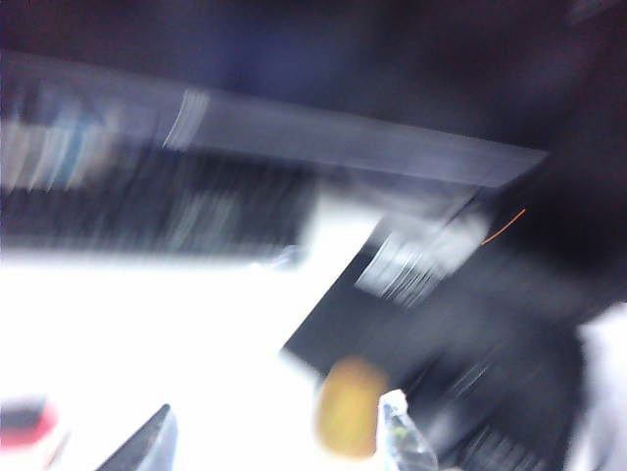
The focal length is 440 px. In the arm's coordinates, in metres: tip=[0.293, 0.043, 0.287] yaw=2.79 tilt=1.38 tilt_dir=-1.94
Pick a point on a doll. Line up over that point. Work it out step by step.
Doll: at (24, 417)
Going straight down, the gripper lands: below the image
Offset right in the image ≈ -0.172 m
Offset up in the image ≈ 0.087 m
Image right, in the arm's axes = (cos(yaw), sin(yaw)) = (cos(2.79), sin(2.79)) = (-0.939, 0.344)
Image up, in the arm's axes = (-sin(yaw), cos(yaw)) = (-0.344, -0.939)
Move = offset right × image right + offset up × image up = -0.172 × (-0.939, 0.344) + 0.087 × (-0.344, -0.939) = (0.132, -0.141) m
New position = tip + move = (0.293, 0.043) + (0.132, -0.141) = (0.425, -0.098) m
Length of the move = √(0.132² + (-0.141)²) = 0.193 m
Lined up before moving (within 0.02 m)? 0.193 ≥ 0.02, so no
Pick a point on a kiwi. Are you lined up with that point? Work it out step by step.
Kiwi: at (347, 407)
Going straight down, the gripper lands: below the image
Offset right in the image ≈ 0.046 m
Offset up in the image ≈ 0.105 m
Image right, in the arm's axes = (cos(yaw), sin(yaw)) = (cos(2.79), sin(2.79)) = (-0.939, 0.344)
Image up, in the arm's axes = (-sin(yaw), cos(yaw)) = (-0.344, -0.939)
Move = offset right × image right + offset up × image up = 0.046 × (-0.939, 0.344) + 0.105 × (-0.344, -0.939) = (-0.079, -0.083) m
New position = tip + move = (0.293, 0.043) + (-0.079, -0.083) = (0.214, -0.040) m
Length of the move = √((-0.079)² + (-0.083)²) = 0.115 m
Lined up (within 0.02 m)? 0.115 ≥ 0.02, so no
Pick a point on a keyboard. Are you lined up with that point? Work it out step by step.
Keyboard: at (147, 211)
Going straight down, the gripper lands: below the image
Offset right in the image ≈ -0.155 m
Offset up in the image ≈ 0.301 m
Image right, in the arm's axes = (cos(yaw), sin(yaw)) = (cos(2.79), sin(2.79)) = (-0.939, 0.344)
Image up, in the arm's axes = (-sin(yaw), cos(yaw)) = (-0.344, -0.939)
Move = offset right × image right + offset up × image up = -0.155 × (-0.939, 0.344) + 0.301 × (-0.344, -0.939) = (0.042, -0.336) m
New position = tip + move = (0.293, 0.043) + (0.042, -0.336) = (0.335, -0.293) m
Length of the move = √(0.042² + (-0.336)²) = 0.339 m
Lined up (within 0.02 m)? 0.339 ≥ 0.02, so no
